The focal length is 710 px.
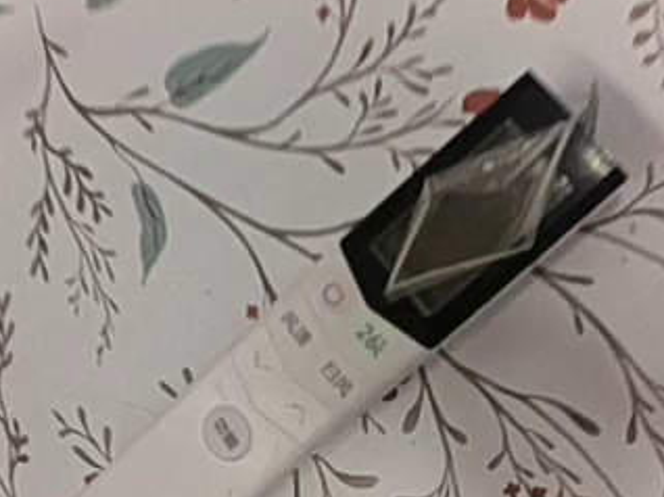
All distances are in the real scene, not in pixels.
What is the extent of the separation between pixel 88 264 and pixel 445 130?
0.10 m

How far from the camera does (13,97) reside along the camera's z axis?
20.7 centimetres

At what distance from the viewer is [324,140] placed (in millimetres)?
171

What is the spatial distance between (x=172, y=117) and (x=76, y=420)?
0.09 m

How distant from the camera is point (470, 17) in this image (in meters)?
0.16

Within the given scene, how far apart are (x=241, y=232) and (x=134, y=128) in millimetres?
45

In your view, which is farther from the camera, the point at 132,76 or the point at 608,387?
the point at 132,76

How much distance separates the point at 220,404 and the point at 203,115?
0.08 meters

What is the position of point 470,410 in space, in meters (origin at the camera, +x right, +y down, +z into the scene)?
(0.031, 0.037, 0.157)

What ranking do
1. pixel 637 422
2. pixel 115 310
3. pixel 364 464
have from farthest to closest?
1. pixel 115 310
2. pixel 364 464
3. pixel 637 422

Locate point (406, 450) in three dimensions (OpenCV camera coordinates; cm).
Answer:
(1.7, 4.7, 16.1)

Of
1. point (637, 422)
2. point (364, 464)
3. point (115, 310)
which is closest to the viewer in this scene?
point (637, 422)

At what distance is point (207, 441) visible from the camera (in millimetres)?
152

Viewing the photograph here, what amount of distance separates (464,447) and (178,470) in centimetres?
6.6

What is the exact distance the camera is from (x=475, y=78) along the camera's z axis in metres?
0.16

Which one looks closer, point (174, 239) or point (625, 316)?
point (625, 316)

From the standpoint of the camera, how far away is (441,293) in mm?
134

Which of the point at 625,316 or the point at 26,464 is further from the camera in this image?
the point at 26,464

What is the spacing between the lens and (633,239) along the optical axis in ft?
0.48

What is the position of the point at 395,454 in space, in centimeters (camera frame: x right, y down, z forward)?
(1.5, 4.8, 16.2)

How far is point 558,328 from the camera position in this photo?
0.15 meters

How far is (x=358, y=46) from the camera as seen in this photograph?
6.65 inches

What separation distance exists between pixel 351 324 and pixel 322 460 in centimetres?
4.7
